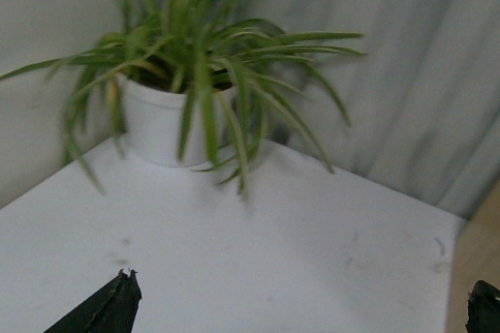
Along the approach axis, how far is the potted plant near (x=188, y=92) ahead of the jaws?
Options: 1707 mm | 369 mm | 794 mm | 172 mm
369 mm
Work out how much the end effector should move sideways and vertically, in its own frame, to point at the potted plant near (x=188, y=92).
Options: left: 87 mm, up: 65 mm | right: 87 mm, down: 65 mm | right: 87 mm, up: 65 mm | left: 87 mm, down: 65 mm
left: 87 mm, down: 65 mm
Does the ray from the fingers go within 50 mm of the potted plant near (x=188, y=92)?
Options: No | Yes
No
